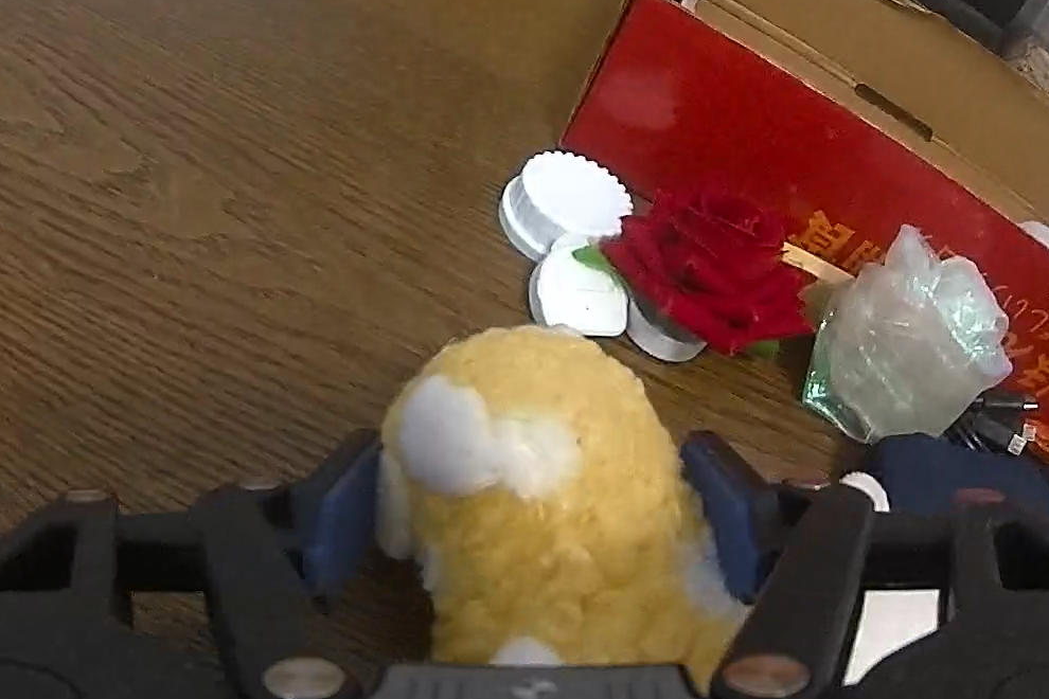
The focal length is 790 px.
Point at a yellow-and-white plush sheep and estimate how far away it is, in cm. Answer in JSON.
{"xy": [544, 499], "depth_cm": 11.7}
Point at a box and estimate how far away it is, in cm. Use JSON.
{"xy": [756, 118], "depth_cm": 24.3}
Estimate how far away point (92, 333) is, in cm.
16.5
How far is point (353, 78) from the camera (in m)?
0.267
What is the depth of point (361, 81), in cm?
26.8
